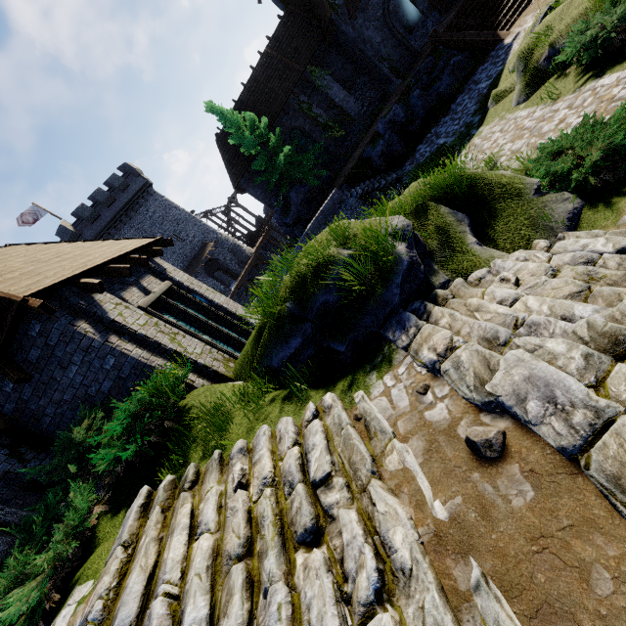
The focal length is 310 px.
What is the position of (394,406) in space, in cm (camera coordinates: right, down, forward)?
(98, 112, 376)

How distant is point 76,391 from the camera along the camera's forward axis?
273 inches

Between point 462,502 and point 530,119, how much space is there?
10930mm

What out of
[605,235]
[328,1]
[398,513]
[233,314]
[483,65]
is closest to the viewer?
[398,513]

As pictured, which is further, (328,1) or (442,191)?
(328,1)

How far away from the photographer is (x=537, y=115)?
884cm

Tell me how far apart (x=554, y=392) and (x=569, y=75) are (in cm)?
1071

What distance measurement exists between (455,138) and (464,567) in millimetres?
15006

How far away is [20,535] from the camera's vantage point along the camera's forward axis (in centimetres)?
464

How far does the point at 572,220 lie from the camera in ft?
16.6

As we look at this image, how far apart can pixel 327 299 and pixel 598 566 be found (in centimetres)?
421

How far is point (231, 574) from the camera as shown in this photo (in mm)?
2764

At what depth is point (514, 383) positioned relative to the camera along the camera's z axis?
2682 millimetres

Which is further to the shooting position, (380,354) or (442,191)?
(442,191)

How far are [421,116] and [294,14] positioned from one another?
1328 centimetres

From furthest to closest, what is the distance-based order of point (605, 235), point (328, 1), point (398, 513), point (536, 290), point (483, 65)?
point (328, 1)
point (483, 65)
point (605, 235)
point (536, 290)
point (398, 513)

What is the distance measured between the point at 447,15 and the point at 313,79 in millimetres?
9050

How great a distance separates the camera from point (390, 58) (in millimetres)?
20156

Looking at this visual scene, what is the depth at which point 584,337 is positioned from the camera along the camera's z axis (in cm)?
279

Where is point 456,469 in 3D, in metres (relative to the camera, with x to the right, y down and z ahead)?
(1.22, 1.33, 2.67)

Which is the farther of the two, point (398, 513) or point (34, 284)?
point (34, 284)

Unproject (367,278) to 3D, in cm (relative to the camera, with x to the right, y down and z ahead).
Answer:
(89, -57, 516)

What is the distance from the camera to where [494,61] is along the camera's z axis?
14570mm
